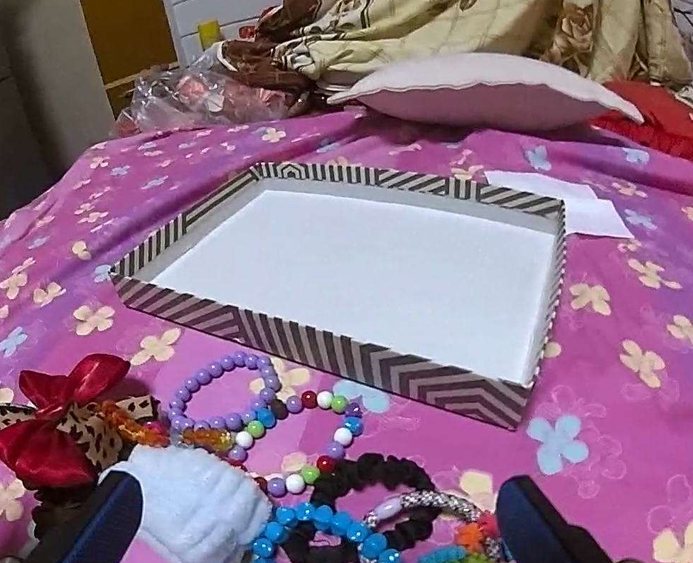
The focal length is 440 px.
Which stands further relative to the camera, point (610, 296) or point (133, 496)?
point (610, 296)

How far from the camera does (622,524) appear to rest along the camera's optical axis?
158 mm

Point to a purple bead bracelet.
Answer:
(224, 389)

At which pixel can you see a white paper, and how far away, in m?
(597,217), 0.383 m

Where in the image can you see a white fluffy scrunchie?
[200, 524]

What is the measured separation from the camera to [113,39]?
1175mm

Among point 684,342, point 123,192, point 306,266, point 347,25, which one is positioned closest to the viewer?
point 684,342

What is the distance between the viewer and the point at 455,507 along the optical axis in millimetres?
168

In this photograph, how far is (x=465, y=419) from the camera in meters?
0.225

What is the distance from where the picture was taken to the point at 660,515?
15.5cm

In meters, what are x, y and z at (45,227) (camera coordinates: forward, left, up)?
(0.568, 0.470, 0.105)

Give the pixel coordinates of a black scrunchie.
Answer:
(377,500)

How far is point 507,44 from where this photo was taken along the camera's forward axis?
0.787 metres

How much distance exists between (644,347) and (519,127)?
16.77 inches

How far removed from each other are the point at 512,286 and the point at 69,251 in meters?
0.463

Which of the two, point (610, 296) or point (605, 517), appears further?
point (610, 296)

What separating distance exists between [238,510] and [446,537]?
9.6cm

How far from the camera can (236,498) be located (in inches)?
6.48

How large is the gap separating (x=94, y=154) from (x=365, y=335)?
77.9 cm

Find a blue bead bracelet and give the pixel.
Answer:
[328, 560]

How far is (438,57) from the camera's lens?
0.573 meters

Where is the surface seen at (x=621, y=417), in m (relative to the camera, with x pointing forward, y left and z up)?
(0.208, -0.163, -0.071)

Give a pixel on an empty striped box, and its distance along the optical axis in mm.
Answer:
(328, 347), 245 mm
